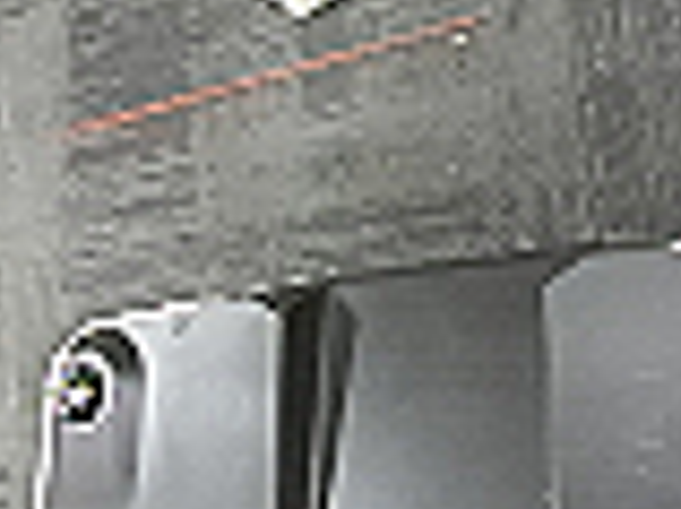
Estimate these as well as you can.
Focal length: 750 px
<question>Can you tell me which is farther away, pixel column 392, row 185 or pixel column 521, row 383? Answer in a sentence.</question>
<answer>Of pixel column 392, row 185 and pixel column 521, row 383, the one with the larger depth is pixel column 392, row 185.</answer>
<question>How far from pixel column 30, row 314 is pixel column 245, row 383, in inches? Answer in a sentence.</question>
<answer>Taking depth into account, pixel column 245, row 383 and pixel column 30, row 314 are 25.2 inches apart.</answer>
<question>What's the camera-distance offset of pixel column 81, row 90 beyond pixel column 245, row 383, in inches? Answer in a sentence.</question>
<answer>The depth of pixel column 81, row 90 exceeds that of pixel column 245, row 383 by 20.2 inches.</answer>
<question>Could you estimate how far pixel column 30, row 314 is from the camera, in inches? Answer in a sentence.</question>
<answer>From the lens, pixel column 30, row 314 is about 42.6 inches away.</answer>
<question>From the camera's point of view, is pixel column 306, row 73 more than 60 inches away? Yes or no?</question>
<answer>no</answer>
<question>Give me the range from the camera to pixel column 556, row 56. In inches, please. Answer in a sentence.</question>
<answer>The range from the camera to pixel column 556, row 56 is 28.0 inches.</answer>
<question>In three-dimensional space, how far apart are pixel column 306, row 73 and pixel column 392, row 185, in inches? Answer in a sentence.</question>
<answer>The distance separating pixel column 306, row 73 and pixel column 392, row 185 is roughly 7.0 inches.</answer>
